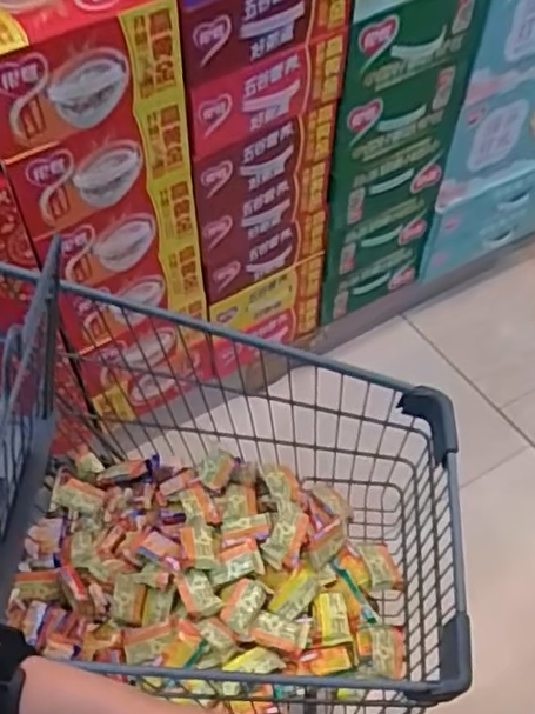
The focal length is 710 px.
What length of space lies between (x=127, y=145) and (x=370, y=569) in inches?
26.92

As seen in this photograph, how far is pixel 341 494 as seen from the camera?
1.009 meters

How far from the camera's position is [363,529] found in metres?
0.991

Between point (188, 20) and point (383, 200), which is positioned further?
point (383, 200)

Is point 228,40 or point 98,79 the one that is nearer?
point 98,79

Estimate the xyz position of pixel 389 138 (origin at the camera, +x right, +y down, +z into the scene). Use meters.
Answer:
(0.219, -0.363, 1.436)

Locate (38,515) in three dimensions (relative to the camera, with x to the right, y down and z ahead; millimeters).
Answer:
(-330, 233, 987)

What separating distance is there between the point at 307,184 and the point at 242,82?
0.259 metres

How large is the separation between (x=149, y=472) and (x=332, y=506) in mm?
265

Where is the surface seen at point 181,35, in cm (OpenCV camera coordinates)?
(-11.5, -39.7, 107.5)

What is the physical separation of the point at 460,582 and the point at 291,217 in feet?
2.799

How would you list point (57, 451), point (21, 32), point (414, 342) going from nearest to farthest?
point (21, 32) < point (57, 451) < point (414, 342)

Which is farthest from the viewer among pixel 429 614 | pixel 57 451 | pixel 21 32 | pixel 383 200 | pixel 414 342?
pixel 414 342

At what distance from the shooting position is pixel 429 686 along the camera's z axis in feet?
2.018

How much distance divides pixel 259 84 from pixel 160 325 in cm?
42.3

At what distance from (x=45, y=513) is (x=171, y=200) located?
54.0 cm

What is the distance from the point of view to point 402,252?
1674mm

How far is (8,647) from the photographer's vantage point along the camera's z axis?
360 mm

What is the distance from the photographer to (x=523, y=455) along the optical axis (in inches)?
61.65

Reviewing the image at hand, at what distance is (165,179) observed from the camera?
1.192 meters

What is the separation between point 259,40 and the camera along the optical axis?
1.140 m

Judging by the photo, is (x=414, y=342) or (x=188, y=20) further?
(x=414, y=342)

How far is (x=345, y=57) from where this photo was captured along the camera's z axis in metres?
1.265
